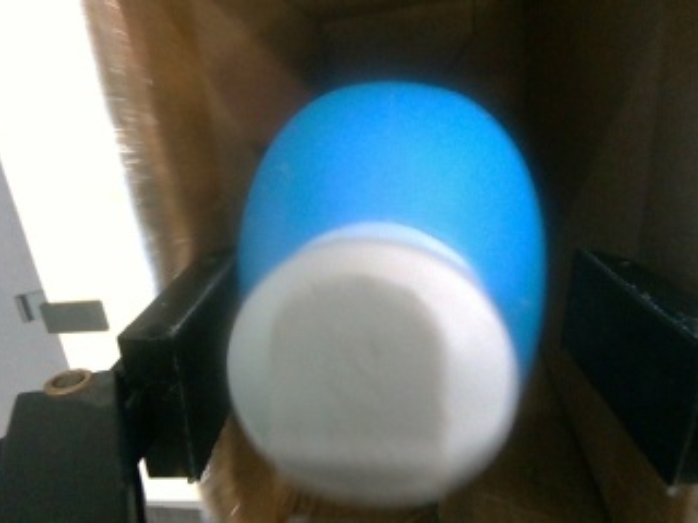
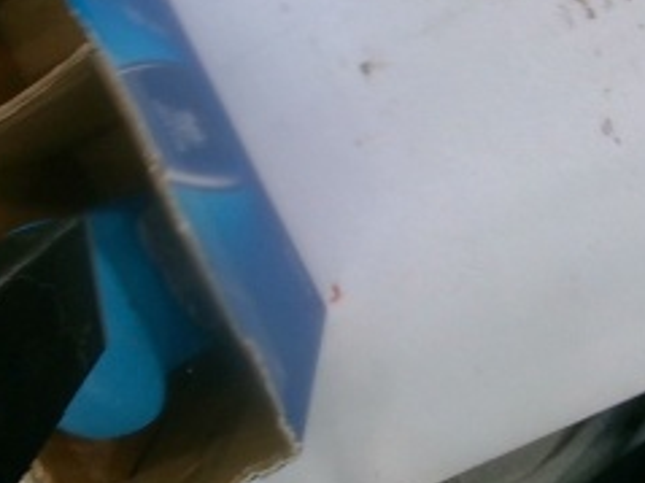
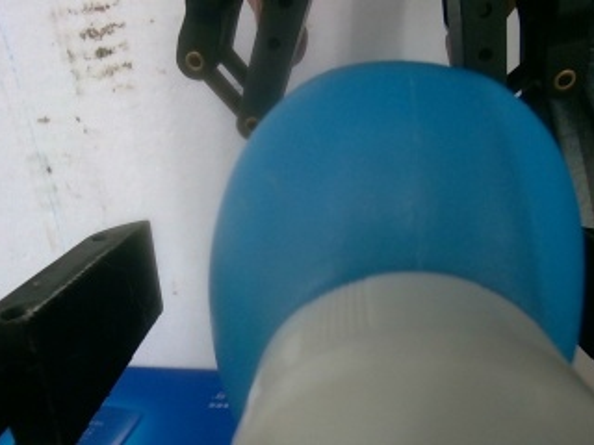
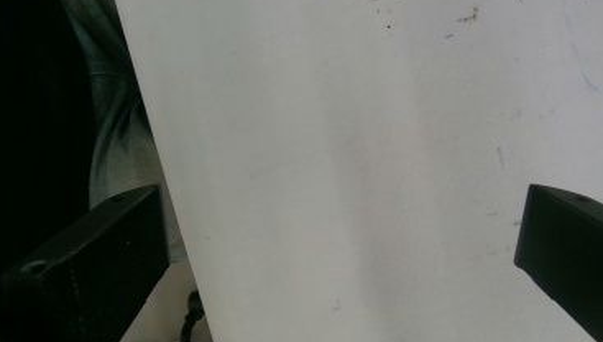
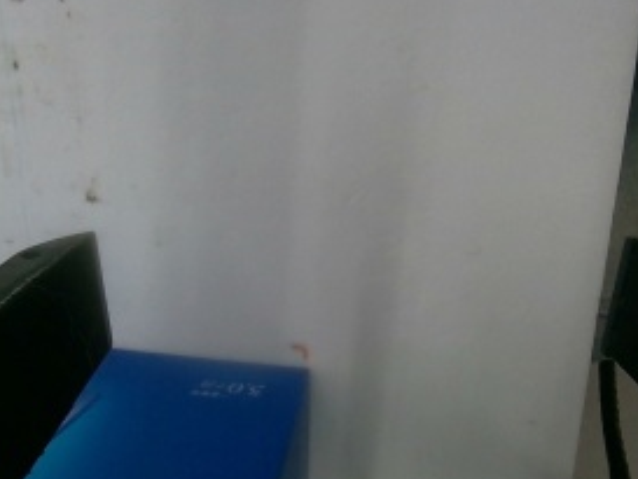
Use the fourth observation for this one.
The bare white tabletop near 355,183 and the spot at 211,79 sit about 13.0 cm from each other.
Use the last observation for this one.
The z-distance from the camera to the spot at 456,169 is 24.1 cm.
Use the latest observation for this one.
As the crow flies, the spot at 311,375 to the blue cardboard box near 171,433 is 8.4 cm.
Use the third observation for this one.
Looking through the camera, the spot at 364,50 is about 22.3 cm away.
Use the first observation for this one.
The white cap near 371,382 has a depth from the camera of 6.8 cm.
